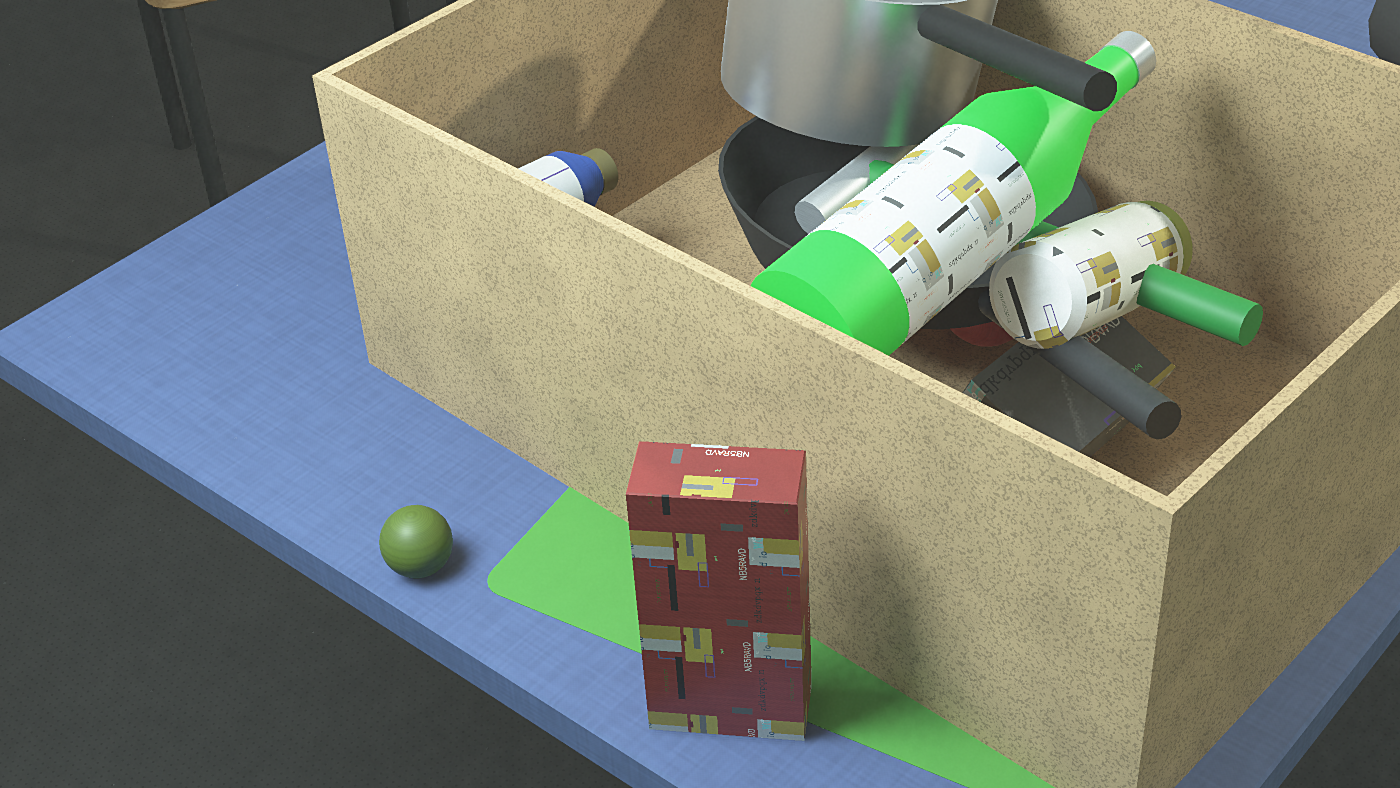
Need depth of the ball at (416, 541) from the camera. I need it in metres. 1.16
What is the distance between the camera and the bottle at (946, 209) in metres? 1.06
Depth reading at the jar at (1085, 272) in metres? 1.10
